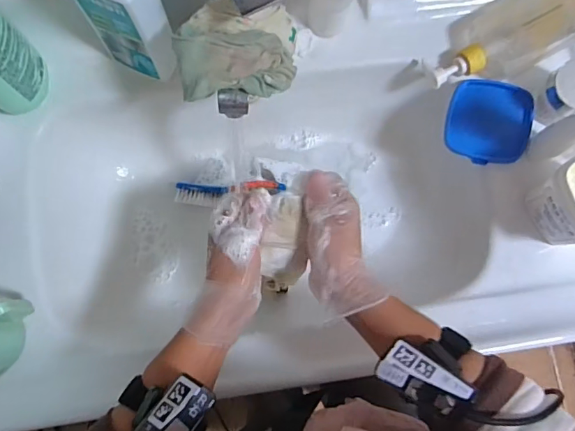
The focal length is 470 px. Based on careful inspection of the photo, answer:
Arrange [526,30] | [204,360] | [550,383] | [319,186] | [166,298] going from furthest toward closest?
[550,383], [166,298], [526,30], [319,186], [204,360]

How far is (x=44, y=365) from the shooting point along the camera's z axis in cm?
51.1

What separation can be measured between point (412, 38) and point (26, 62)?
440 mm

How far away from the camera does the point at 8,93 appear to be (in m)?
0.491

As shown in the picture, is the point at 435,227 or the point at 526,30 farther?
the point at 435,227

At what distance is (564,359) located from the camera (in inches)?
52.00

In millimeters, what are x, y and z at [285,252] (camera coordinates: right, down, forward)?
(-2, 35, 437)

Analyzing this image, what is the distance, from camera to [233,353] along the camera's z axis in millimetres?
501

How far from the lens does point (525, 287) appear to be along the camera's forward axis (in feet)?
1.796

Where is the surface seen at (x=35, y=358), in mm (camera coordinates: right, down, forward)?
(-279, 160, 507)

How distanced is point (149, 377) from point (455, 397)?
237 mm

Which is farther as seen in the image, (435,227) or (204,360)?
(435,227)

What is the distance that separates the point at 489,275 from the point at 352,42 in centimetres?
32.4

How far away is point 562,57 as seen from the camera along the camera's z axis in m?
0.584

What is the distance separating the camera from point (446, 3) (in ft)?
1.936

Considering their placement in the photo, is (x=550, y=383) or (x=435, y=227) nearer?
(x=435, y=227)

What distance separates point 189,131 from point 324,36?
217 mm

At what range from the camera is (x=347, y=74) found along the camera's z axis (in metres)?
0.605

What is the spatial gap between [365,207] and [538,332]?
269mm

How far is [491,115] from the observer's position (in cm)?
56.3

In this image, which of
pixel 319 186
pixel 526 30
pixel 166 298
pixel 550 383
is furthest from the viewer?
pixel 550 383

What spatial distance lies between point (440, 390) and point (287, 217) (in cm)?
19.3

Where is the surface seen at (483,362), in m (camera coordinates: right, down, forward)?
(0.157, 0.118, 0.373)
